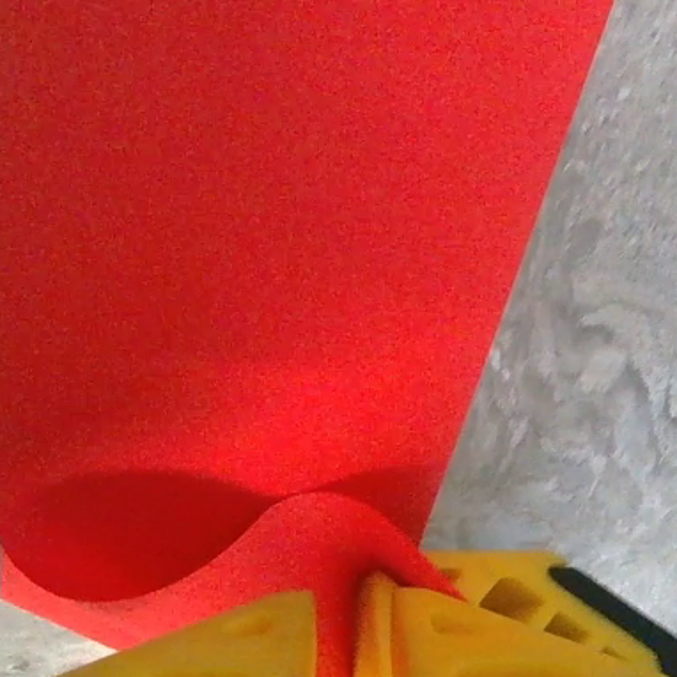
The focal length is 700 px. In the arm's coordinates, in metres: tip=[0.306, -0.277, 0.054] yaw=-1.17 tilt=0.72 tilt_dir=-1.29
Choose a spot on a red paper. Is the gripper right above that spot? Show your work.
Red paper: pixel (263, 162)
Spot straight below the gripper: (207, 492)
Offset right in the image ≈ 0.014 m
Offset up in the image ≈ 0.053 m
Image right, in the arm's axes = (cos(yaw), sin(yaw)) = (cos(-1.17), sin(-1.17)) = (0.390, -0.921)
Image up, in the arm's axes = (-sin(yaw), cos(yaw)) = (0.921, 0.390)
Move = offset right · image right + offset up · image up = 0.014 · (0.390, -0.921) + 0.053 · (0.921, 0.390) = (0.054, 0.008) m
Target = tip + move = (0.306, -0.277) + (0.054, 0.008) = (0.360, -0.269) m
Length of the move = √(0.054² + 0.008²) = 0.055 m
Lined up (within 0.02 m)? 0.055 ≥ 0.02, so no
